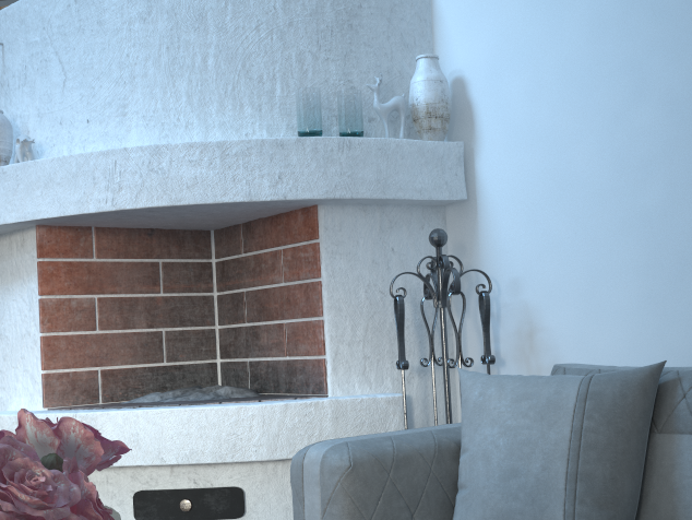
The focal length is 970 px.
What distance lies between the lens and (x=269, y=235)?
152 inches

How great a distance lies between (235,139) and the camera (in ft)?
11.9

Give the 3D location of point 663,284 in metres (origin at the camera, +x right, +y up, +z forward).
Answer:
(1.00, -0.08, 3.06)

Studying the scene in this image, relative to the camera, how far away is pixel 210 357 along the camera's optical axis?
163 inches

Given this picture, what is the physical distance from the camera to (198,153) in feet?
11.3

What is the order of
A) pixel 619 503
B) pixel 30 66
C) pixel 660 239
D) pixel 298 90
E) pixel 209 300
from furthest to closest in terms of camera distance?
pixel 209 300
pixel 30 66
pixel 298 90
pixel 660 239
pixel 619 503

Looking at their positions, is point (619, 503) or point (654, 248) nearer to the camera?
point (619, 503)

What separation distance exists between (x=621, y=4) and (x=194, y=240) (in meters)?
1.97

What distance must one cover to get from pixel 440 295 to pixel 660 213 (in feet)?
2.60

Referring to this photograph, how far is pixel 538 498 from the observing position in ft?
7.12

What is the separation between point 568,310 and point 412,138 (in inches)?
37.3

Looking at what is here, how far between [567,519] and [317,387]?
5.23 ft

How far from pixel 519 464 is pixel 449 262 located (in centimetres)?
121

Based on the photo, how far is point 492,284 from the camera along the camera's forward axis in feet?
12.0

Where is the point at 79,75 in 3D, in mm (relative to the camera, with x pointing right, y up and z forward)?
(-1027, 707, 3751)

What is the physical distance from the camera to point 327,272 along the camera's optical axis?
3.59 metres

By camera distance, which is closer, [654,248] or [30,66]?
[654,248]

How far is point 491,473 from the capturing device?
2264 millimetres

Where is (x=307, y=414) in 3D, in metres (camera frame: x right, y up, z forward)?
(-0.14, -0.55, 3.41)

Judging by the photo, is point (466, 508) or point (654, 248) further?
point (654, 248)

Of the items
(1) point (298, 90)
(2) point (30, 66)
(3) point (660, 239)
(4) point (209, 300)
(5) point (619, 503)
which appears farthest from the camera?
(4) point (209, 300)

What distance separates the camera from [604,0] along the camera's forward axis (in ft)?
10.7

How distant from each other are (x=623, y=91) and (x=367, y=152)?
0.92 m
